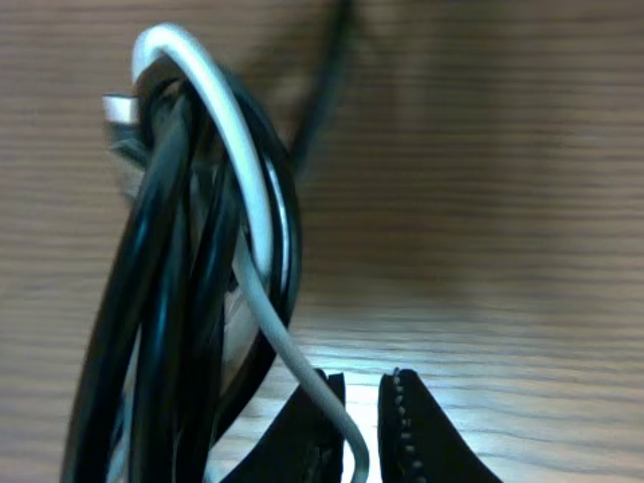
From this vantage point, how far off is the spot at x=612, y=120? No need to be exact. 12 cm
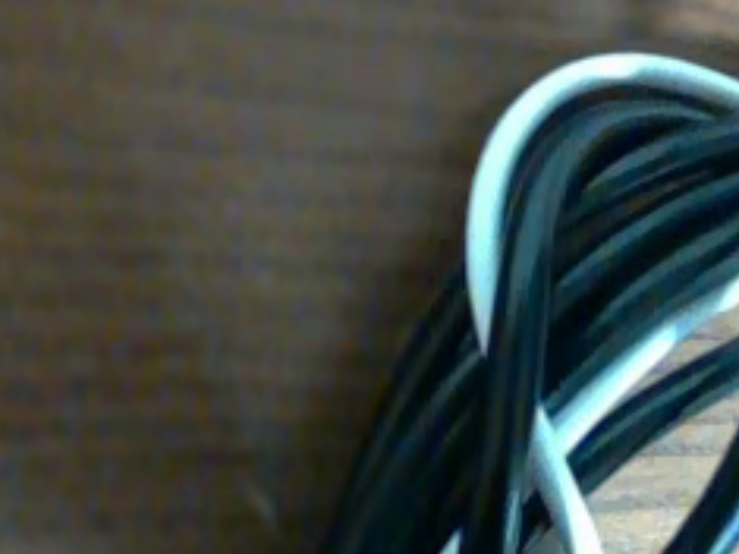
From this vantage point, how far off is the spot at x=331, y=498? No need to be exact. 10 cm
